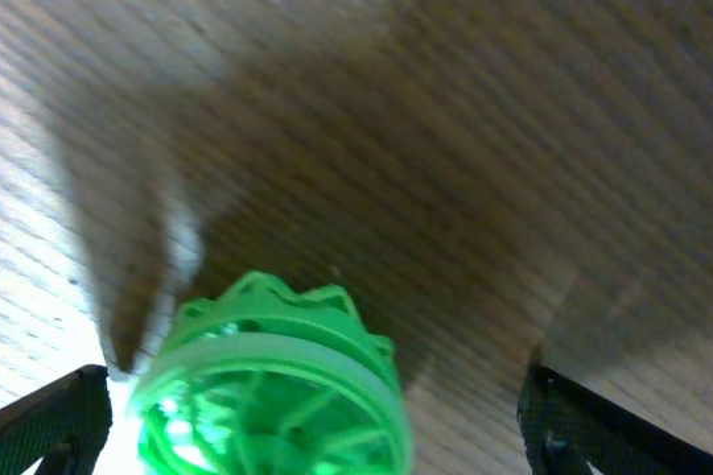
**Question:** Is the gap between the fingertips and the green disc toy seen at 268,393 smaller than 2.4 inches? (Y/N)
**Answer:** Y.

